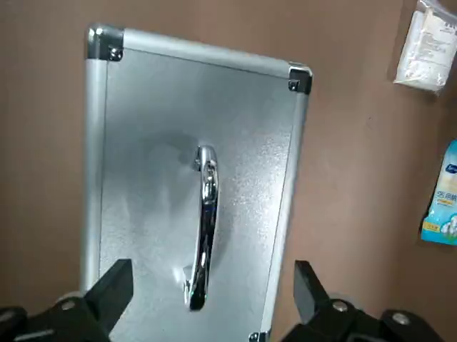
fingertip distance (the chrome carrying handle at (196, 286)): 2 centimetres
